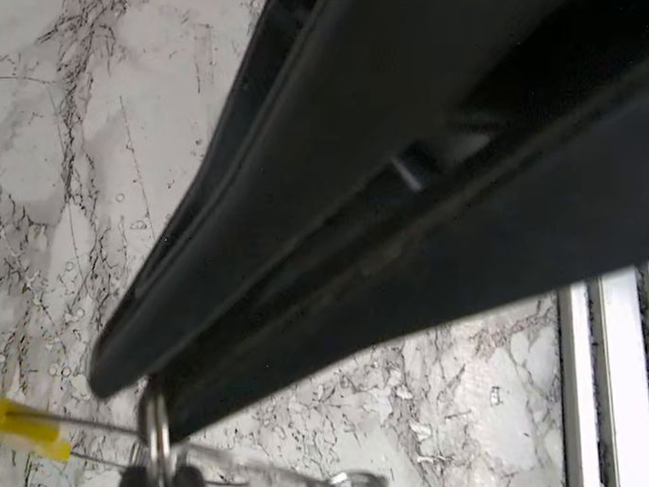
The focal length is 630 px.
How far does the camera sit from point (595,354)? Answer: It's about 43.8 cm away.
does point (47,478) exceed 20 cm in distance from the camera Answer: Yes
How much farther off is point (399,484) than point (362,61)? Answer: Roughly 31.3 cm farther from the camera.
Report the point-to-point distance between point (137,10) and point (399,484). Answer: I'd say 34.0 cm.
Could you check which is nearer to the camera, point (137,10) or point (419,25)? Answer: Point (419,25) is closer.
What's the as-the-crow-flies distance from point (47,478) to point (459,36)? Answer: About 34.8 cm apart.
